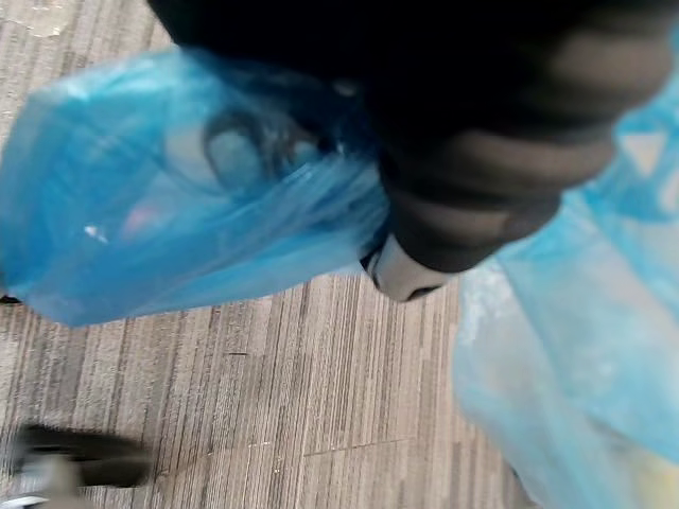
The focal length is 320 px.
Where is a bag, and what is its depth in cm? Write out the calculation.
Location: (160, 223)
Edge pixels: (163, 52), (203, 306)
Apparent size = √((203 − 163)² + (306 − 52)²) = 257 px
Actual size ≈ 7.3 cm
Depth = focal length × actual size ÷ apparent size = 320 × 7.3 ÷ 257 = 9.1 cm
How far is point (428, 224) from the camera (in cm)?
6.8
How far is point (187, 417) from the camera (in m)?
0.530
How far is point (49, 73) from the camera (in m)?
0.443
